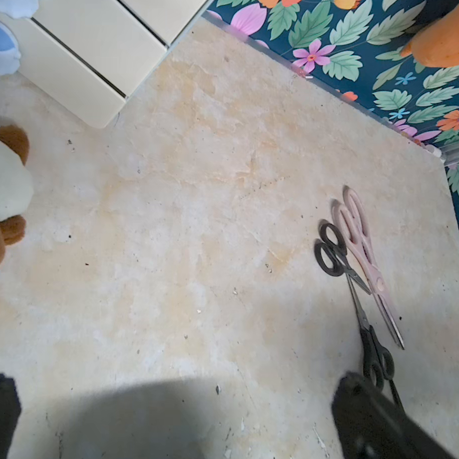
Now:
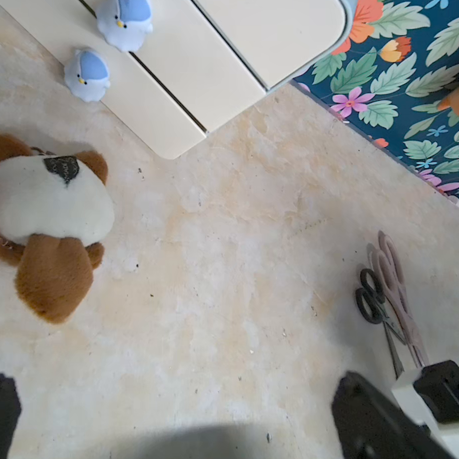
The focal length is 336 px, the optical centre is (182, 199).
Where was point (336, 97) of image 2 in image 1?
[296, 52]
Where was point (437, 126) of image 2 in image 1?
[404, 74]
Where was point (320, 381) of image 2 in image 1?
[274, 334]
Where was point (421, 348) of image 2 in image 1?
[386, 296]
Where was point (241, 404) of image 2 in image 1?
[187, 361]
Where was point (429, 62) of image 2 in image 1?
[385, 6]
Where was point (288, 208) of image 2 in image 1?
[239, 170]
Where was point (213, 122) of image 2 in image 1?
[129, 86]
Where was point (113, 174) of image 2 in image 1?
[37, 148]
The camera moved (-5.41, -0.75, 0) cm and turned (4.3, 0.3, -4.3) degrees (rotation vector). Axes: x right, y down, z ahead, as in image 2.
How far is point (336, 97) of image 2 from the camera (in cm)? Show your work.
Match in image 1: (296, 52)
Lens distortion: small, but non-square pixels can throw off triangulation
Estimated depth ≈ 50.6 cm
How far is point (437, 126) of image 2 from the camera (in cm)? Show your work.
Match in image 1: (404, 74)
Lens distortion: small, but non-square pixels can throw off triangulation
Estimated depth ≈ 54.7 cm
